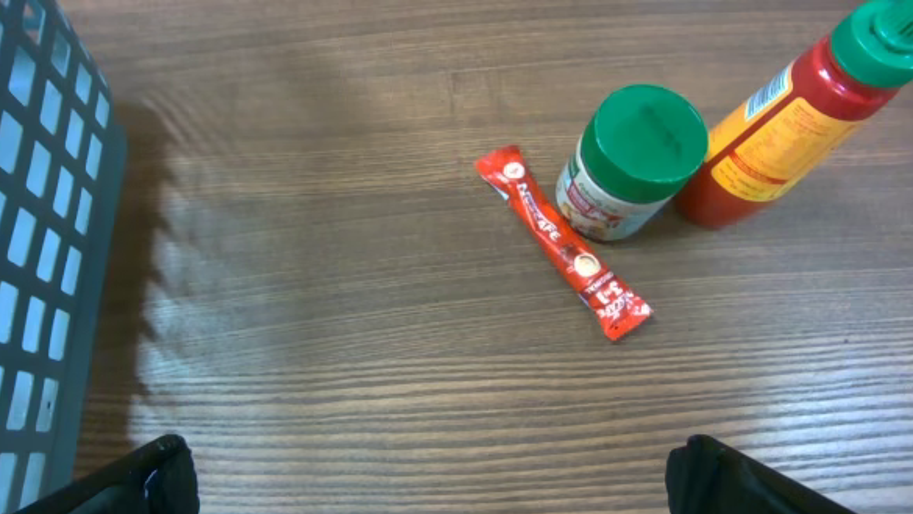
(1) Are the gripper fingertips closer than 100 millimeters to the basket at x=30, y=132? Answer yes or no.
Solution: no
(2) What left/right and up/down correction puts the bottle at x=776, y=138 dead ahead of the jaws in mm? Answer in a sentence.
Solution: Move the gripper 187 millimeters right and 22 millimeters up.
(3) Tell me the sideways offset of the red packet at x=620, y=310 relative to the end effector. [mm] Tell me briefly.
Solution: Probably 116 millimeters right.
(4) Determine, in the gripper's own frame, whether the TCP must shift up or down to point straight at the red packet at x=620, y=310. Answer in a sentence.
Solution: In the gripper frame, the vertical direction toward the red packet at x=620, y=310 is down.
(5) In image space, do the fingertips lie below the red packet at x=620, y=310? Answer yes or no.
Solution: Yes.
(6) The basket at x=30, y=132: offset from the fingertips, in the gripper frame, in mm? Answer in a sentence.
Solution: In the end effector's own frame, reaching the basket at x=30, y=132 takes a move of 197 millimeters left, 31 millimeters up and 177 millimeters forward.
